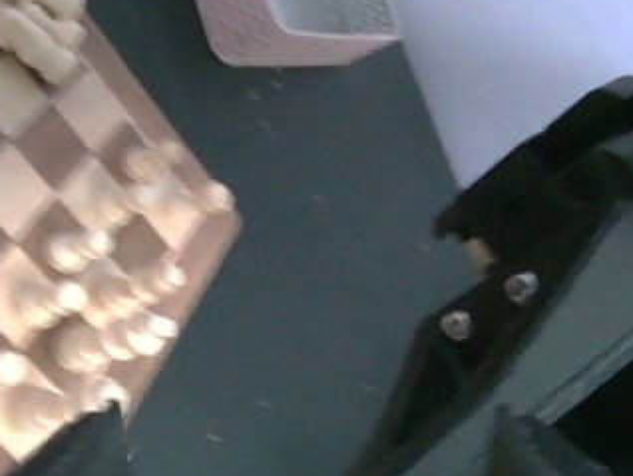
(1) I'd like the distance from the camera to pixel (522, 247). I need it in millimeters. Just the number.
Solution: 182
(2) how far pixel (522, 247) from pixel (393, 170)
I need it in millimeters. Just the number.
Solution: 456
(3) Which one's further back, pixel (359, 379) or pixel (393, 170)?
Solution: pixel (393, 170)
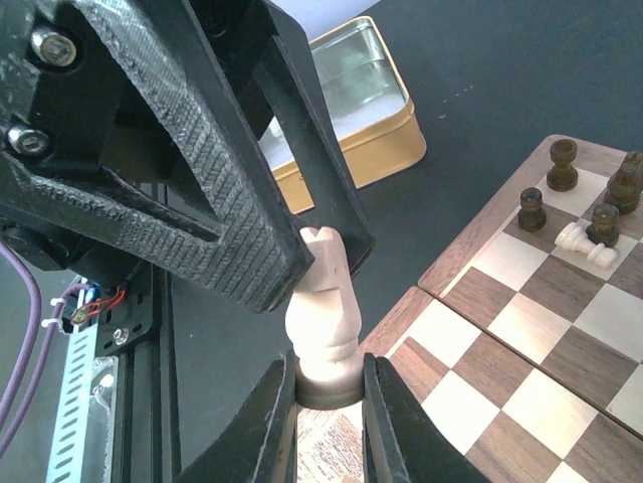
(4) I'd like the distance from the camera to pixel (436, 93). I need it in millimeters. Just the number.
Solution: 381
(5) how far pixel (520, 361) from pixel (22, 227)
I need it in millimeters. Just the number.
Solution: 369
(6) Which one's further back, pixel (312, 310) or pixel (467, 370)?
Solution: pixel (467, 370)
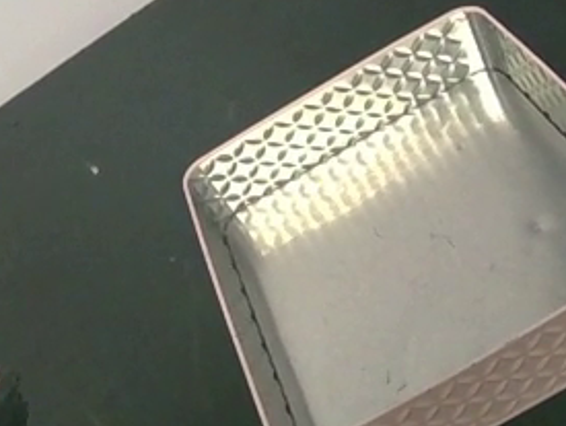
(7) I'd like the distance from the camera to pixel (507, 58). I need it in millimeters. Just the number.
Solution: 386
(8) how far pixel (136, 77) from pixel (332, 307)
I need it in millimeters. Just the number.
Solution: 268
(9) Which one's further back, pixel (175, 3) or pixel (332, 307)?
Solution: pixel (175, 3)
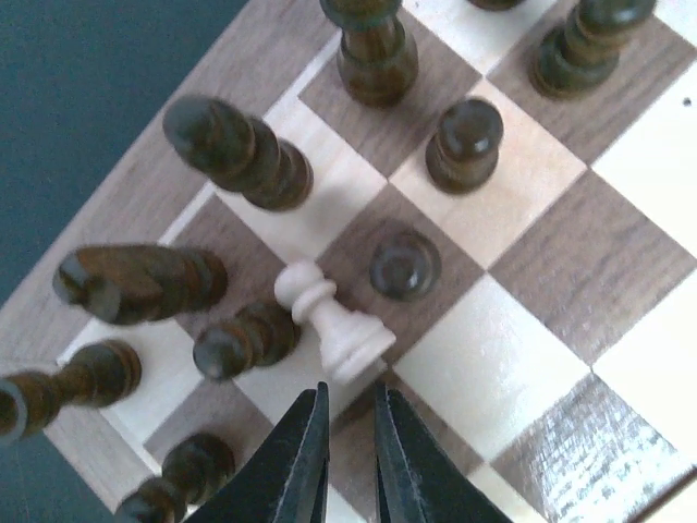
(10) I'd like the distance from the camera to pixel (295, 286). I need it in millimeters. Just the number.
Solution: 92
(11) how far pixel (295, 286) from pixel (26, 44)
I need it in millimeters. Just the number.
Solution: 133
(12) Which one's further back, pixel (27, 352) or pixel (661, 229)?
Solution: pixel (27, 352)
